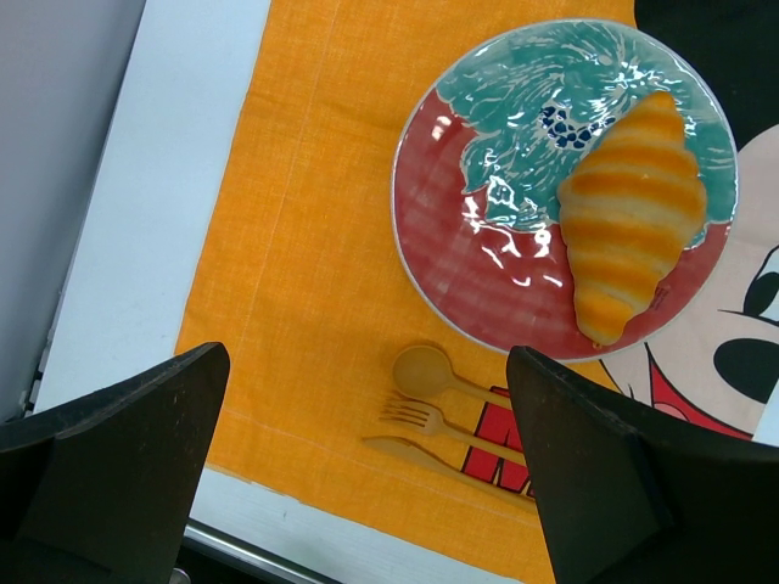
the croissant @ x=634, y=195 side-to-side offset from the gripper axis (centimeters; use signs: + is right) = +14
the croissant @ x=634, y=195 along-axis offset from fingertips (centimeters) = 13
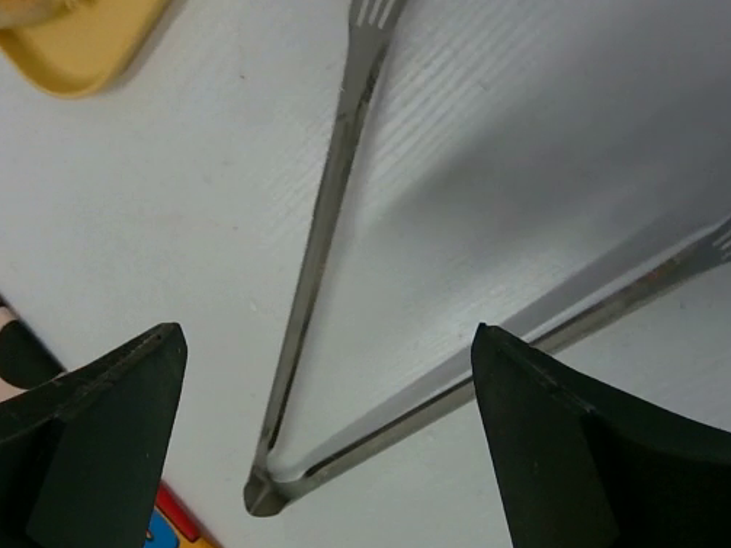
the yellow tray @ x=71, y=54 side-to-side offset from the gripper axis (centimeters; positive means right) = -11
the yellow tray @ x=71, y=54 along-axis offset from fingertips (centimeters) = 15
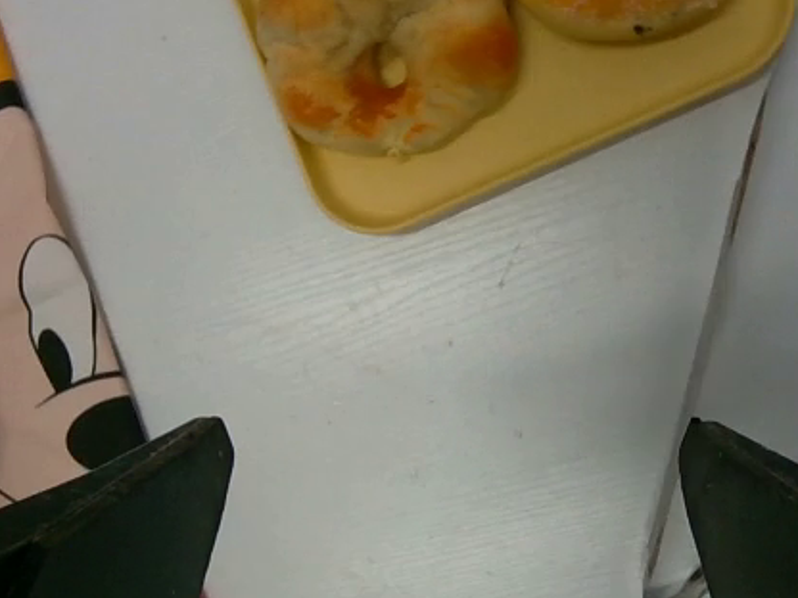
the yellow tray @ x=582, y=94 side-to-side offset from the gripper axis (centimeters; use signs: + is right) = +5
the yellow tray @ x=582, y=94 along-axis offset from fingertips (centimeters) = 21
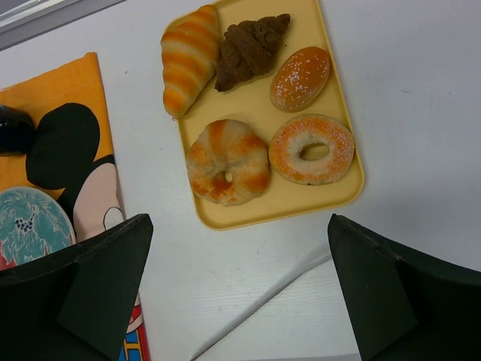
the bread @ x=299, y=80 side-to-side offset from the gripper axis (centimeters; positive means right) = +7
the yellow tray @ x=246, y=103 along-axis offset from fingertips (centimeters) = 25
